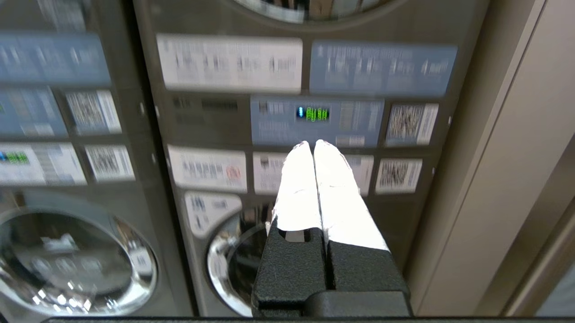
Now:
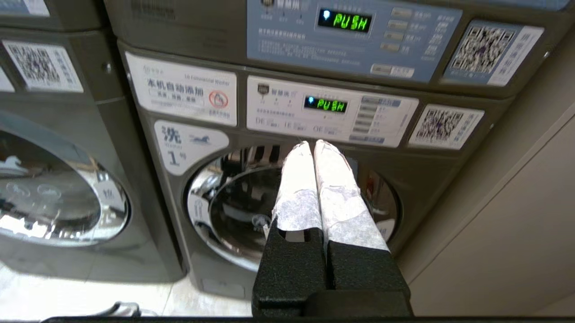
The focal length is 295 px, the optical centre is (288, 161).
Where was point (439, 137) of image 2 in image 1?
[397, 183]
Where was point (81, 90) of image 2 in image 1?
[133, 177]
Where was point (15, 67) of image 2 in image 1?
[89, 163]
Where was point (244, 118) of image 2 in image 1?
[252, 185]
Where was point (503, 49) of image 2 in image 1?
[419, 119]
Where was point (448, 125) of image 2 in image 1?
[400, 172]
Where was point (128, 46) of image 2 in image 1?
[170, 141]
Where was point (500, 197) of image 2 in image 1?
[459, 226]
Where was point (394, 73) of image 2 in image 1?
[352, 141]
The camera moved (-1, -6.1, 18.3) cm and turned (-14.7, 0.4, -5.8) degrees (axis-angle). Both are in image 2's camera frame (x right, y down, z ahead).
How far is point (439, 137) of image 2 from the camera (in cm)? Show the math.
Same point in image 1: (397, 183)
Lens distortion: small
Corrected for the turn = (397, 183) rotated by (14.7, -0.4, 5.8) degrees = (397, 118)
Shift in x = 397 - 439 = -42 px
Pixels from centre = 397 - 288 = 109 px
Depth = (focal length * move right - pixels from centre * move ahead) / shift = (295 * (-1) - 109 * 18.3) / (-42) = (-295 - 1994.7) / (-42) = -2289.7 / (-42) = 54.5 cm
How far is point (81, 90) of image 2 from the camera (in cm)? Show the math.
Same point in image 1: (133, 177)
Lens distortion: small
Corrected for the turn = (133, 177) rotated by (14.7, -0.4, 5.8) degrees = (129, 84)
Shift in x = 129 - 81 = 48 px
Pixels from centre = 129 - 288 = -159 px
Depth = (focal length * move right - pixels from centre * move ahead) / shift = (295 * (-1) - (-159) * 18.3) / 48 = (-295 - (-2909.7)) / 48 = 2614.7 / 48 = 54.5 cm
